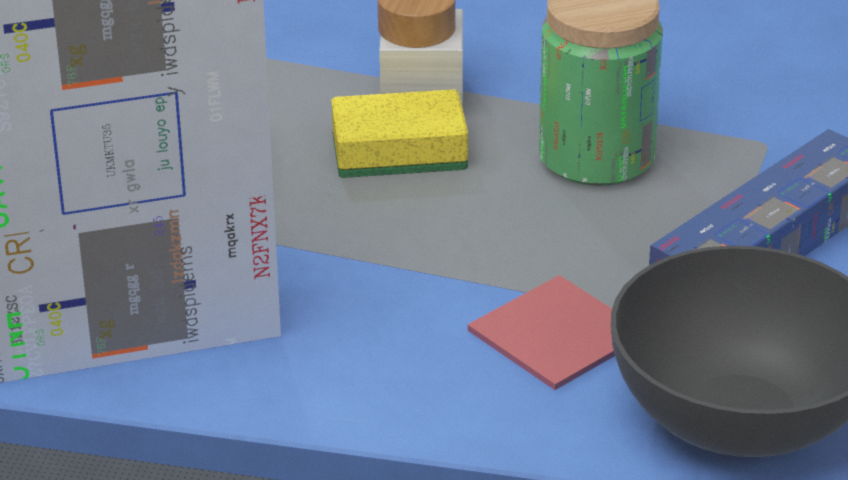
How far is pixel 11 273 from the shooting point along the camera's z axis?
1306 millimetres

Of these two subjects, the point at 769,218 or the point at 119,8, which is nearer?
the point at 119,8

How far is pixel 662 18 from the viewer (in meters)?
1.69

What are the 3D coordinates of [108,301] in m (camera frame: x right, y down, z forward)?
(-0.183, 0.036, 1.335)

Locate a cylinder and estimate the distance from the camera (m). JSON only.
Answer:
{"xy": [416, 21], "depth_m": 1.538}

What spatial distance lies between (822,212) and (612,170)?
14.3cm

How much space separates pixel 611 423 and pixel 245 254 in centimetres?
23.3

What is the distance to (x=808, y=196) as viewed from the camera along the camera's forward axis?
1434mm

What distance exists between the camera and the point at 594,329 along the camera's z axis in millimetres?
1379

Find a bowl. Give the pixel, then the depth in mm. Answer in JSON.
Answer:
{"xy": [737, 348], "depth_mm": 1354}

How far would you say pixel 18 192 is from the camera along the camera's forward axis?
1.28m

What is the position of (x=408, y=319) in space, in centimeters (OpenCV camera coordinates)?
(-0.9, 4.8, 139.6)

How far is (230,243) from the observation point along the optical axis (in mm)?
1334

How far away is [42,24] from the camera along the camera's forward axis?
4.013 feet

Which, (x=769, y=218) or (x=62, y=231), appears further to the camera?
(x=769, y=218)

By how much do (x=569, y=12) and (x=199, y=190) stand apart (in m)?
0.29

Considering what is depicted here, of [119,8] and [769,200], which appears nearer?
[119,8]

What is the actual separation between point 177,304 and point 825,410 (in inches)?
15.02

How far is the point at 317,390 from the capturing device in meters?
1.34
